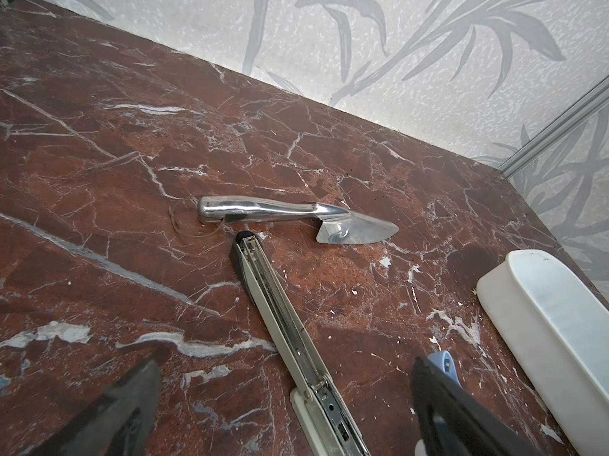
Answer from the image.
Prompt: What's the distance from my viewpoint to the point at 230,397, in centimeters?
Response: 19.3 centimeters

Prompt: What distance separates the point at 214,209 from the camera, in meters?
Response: 0.253 meters

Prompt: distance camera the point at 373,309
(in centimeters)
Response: 30.3 centimeters

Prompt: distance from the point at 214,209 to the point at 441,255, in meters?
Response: 0.354 meters

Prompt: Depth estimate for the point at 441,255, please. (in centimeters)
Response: 42.3 centimeters

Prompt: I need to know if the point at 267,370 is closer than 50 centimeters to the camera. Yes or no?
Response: yes

